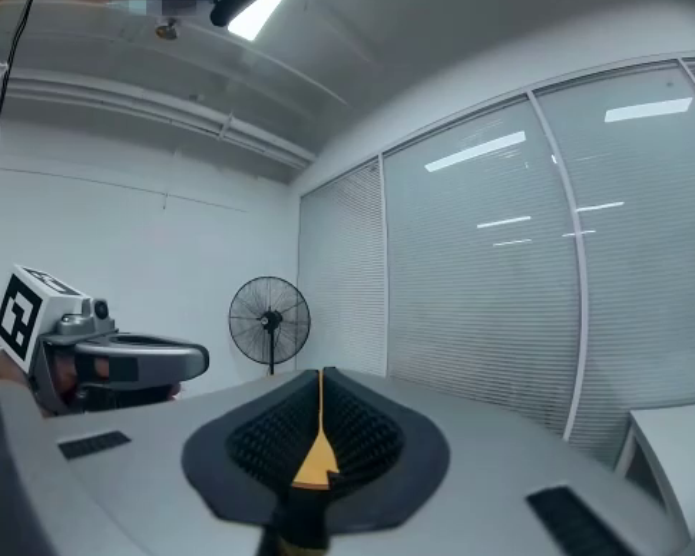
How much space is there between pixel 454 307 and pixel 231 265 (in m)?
1.816

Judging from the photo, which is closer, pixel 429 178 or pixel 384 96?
pixel 429 178

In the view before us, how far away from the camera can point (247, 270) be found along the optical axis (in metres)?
1.932

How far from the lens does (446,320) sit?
1.176m

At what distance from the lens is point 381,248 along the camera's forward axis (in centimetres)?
149.6

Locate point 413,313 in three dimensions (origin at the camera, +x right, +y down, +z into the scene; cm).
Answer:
(40.4, 21.5, 131.7)

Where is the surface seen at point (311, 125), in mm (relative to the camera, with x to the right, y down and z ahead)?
(-384, -1789, 2178)

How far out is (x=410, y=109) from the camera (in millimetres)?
1335

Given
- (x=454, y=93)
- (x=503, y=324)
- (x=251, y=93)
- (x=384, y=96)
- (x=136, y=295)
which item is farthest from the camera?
(x=251, y=93)

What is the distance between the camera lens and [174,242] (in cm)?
149.4

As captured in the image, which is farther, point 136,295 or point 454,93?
point 136,295

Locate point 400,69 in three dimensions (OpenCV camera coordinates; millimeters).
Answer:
(499, -1723, 1362)

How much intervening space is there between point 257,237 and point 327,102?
5.603 ft

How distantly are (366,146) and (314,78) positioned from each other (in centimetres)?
111.0

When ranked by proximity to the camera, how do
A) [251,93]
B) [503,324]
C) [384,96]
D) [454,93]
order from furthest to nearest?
1. [251,93]
2. [384,96]
3. [454,93]
4. [503,324]

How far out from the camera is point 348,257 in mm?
1705

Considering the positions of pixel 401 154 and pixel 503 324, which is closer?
pixel 503 324

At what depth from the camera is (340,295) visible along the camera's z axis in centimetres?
174.3

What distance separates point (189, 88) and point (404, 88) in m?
2.080

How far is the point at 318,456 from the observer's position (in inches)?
23.64

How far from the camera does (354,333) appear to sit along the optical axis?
5.313ft

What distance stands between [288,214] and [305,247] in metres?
0.503

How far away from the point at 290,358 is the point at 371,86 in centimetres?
275.5
